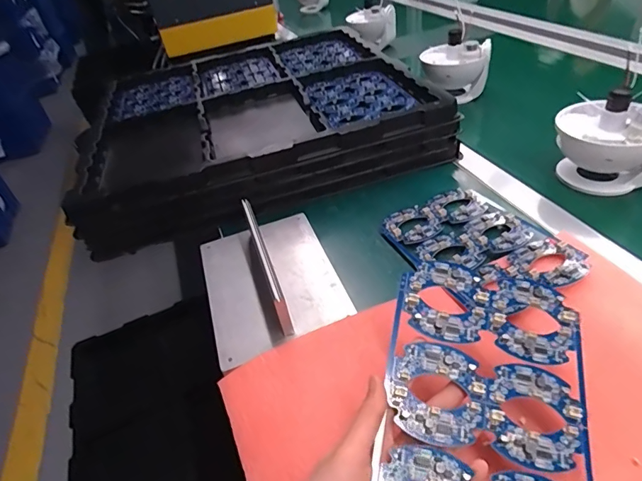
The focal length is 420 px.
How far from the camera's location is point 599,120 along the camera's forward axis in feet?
1.706

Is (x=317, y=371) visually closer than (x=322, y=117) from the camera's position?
Yes

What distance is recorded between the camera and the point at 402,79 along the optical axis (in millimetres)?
684

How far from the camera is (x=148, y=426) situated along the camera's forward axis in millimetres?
834

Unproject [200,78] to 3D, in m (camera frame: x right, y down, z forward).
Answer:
(-0.240, -0.323, 0.842)

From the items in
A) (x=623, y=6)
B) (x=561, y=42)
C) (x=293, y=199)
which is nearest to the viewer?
(x=293, y=199)

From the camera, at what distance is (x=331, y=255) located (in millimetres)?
508

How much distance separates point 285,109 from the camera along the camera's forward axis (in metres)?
0.712

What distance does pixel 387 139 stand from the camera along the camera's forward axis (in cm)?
57.2

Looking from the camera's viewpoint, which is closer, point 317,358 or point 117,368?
point 317,358

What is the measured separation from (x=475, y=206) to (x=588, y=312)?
0.613 ft

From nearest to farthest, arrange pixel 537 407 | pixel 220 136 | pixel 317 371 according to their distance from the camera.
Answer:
pixel 537 407 → pixel 317 371 → pixel 220 136

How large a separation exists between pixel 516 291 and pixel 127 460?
2.673 feet

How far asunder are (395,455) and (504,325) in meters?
0.126

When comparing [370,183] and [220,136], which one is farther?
[220,136]

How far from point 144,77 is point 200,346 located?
1.879 feet

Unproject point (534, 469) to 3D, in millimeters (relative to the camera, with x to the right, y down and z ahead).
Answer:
(137, 147, 272)

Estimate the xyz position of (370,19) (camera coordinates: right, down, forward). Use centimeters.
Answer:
(12.1, -53.6, 102.5)

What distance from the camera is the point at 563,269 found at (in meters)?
0.409

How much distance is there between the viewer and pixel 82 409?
82.2cm

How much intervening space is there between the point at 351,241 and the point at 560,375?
0.886 feet

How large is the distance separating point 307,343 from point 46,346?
1341 mm

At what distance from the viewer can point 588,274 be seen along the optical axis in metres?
0.403
